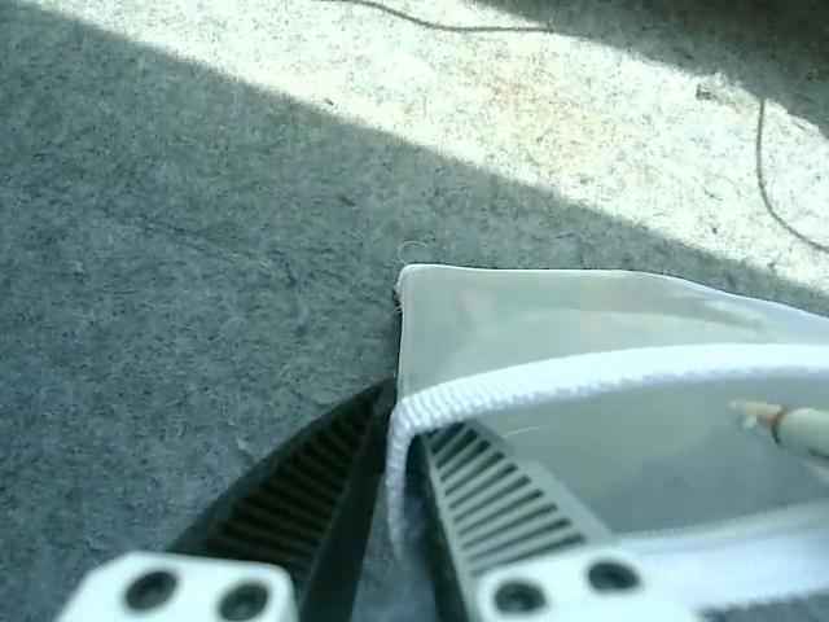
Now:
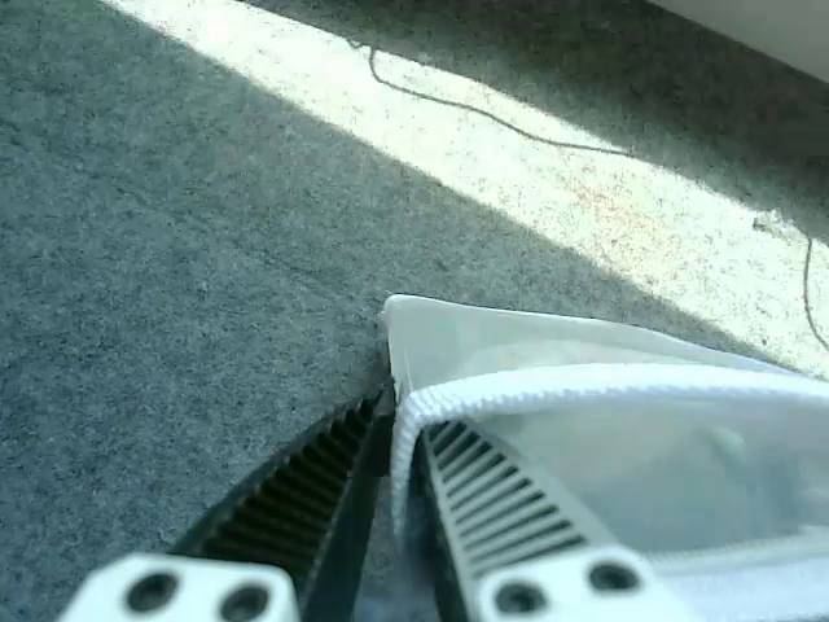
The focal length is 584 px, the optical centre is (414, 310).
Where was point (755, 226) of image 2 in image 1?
[699, 95]
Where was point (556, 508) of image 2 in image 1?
on the gripper
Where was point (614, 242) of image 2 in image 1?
[540, 141]
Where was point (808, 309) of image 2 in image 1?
[762, 184]
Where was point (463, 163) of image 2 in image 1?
[354, 72]
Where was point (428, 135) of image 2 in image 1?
[307, 42]
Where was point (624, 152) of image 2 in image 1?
[542, 27]
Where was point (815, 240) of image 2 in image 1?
[767, 101]
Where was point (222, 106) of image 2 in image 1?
[56, 47]
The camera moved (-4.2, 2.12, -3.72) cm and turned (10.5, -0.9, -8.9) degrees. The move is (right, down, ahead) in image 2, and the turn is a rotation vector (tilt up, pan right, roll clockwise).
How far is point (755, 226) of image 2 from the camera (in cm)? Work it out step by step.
Match in image 1: (699, 95)
Lens distortion: small
Without the rotation = (699, 95) rotated by (-10.5, 0.9, 8.9) degrees = (719, 253)
Shift in x = 719 − 755 = -36 px
Pixels from centre = 719 − 414 = 305 px
Depth = (focal length × move right − pixels from centre × move ahead) ÷ shift = (584 × (-4.2) − 305 × (-3.72)) ÷ (-36) = (-2452.8 − (-1134.6)) ÷ (-36) = -1318.2 ÷ (-36) = 36.6 cm
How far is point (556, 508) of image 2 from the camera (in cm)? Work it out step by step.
Match in image 1: it moves with the camera, so can't triangulate
Estimated depth ≈ 9.3 cm
